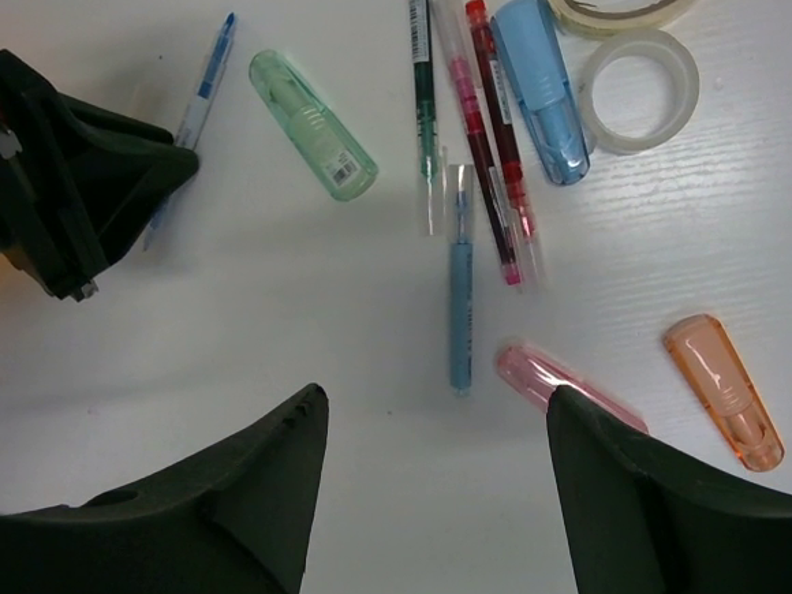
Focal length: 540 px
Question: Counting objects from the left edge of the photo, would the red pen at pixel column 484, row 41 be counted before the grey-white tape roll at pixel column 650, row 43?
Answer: yes

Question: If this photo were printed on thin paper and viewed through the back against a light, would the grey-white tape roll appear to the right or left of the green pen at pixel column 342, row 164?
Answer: left

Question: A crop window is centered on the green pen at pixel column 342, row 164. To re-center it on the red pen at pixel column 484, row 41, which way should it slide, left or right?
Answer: right

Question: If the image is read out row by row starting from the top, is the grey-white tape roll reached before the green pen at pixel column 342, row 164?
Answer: yes

